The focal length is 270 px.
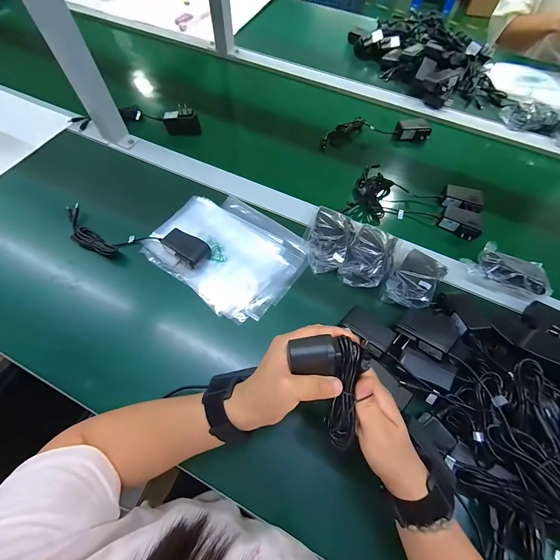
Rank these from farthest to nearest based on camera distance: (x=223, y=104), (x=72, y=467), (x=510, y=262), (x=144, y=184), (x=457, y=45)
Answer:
(x=223, y=104), (x=457, y=45), (x=144, y=184), (x=510, y=262), (x=72, y=467)

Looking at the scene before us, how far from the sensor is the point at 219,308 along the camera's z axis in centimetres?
41.5

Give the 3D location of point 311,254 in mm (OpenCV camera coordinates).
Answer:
(52, -43, 453)

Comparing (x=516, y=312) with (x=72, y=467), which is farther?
(x=516, y=312)

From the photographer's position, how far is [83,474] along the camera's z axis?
23.0 centimetres

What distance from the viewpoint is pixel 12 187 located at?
1.802 ft

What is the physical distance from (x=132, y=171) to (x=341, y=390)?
0.541 meters

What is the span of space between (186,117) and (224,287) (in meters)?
0.408

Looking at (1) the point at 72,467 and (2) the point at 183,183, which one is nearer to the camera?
(1) the point at 72,467

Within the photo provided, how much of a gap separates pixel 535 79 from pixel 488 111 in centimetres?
18.9

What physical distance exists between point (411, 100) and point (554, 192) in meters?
0.530

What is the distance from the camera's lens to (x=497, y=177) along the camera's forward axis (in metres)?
0.989

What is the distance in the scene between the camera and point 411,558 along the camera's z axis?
0.261 m

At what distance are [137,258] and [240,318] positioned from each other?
20.9cm

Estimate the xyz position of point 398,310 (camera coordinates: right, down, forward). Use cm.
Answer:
(18.0, 4.6, 41.7)

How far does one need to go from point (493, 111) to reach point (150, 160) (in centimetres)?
84.7

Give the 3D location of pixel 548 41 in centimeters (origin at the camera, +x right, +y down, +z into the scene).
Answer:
(77.2, -68.6, 79.0)

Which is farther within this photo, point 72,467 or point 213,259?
point 213,259

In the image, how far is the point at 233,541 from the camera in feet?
0.710

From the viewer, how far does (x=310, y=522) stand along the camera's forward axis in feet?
1.068

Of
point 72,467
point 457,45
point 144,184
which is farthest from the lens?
point 457,45

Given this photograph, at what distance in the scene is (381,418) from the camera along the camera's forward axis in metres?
0.234

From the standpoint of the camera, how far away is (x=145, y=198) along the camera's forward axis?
1.886 ft
